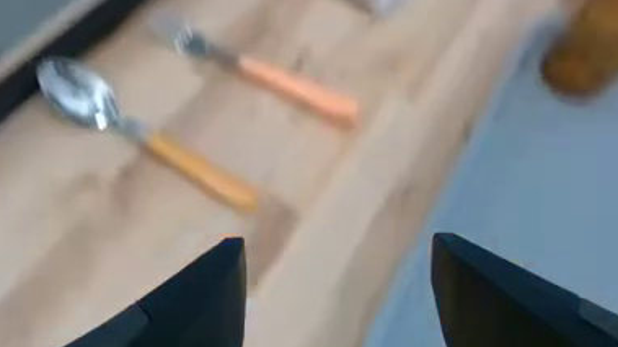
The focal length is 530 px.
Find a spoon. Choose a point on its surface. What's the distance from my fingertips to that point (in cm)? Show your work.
Where the fingertips would meet: pixel (338, 259), depth: about 11.0 cm
Spoon: pixel (75, 88), depth: about 40.6 cm
Forward = object depth - fingertip depth = 40.6 - 11.0 = 29.6 cm
Right of the fingertips: about -17.5 cm
Down from the fingertips: about -7.9 cm
Straight-line distance = sqrt(forward^2 + right^2 + down^2) = sqrt(29.6^2 + (-17.5)^2 + (-7.9)^2) = 35.3 cm
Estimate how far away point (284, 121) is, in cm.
44.3
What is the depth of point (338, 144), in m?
0.440
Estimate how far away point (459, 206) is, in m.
0.424
